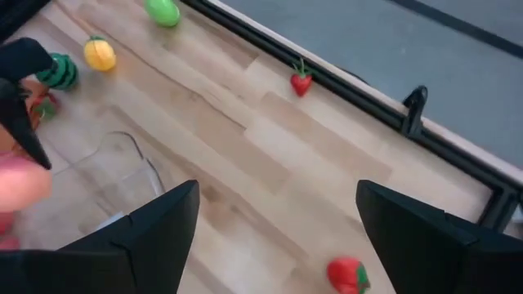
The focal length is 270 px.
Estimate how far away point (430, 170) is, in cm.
36.9
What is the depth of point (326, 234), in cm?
35.8
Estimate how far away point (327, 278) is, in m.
0.342
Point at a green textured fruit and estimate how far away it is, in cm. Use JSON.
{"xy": [59, 77], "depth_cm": 44.2}
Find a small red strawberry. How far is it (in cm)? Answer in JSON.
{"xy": [302, 77], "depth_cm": 40.2}
